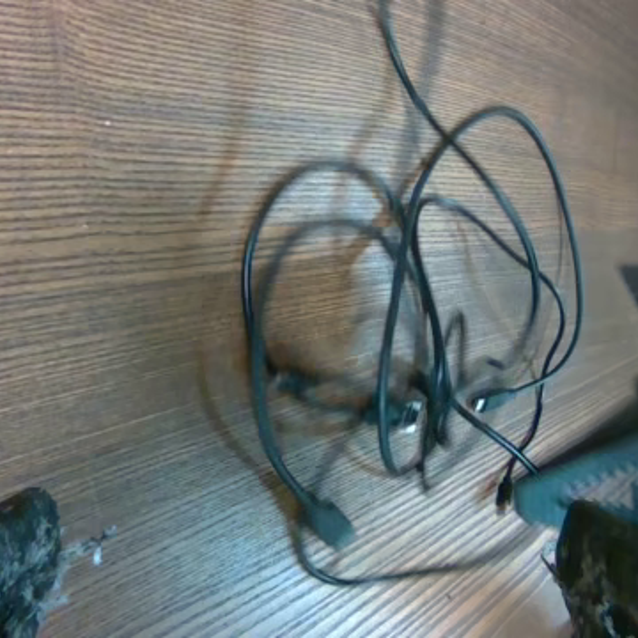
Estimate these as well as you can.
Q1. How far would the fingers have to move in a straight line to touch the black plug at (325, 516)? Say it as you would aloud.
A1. seventeen centimetres

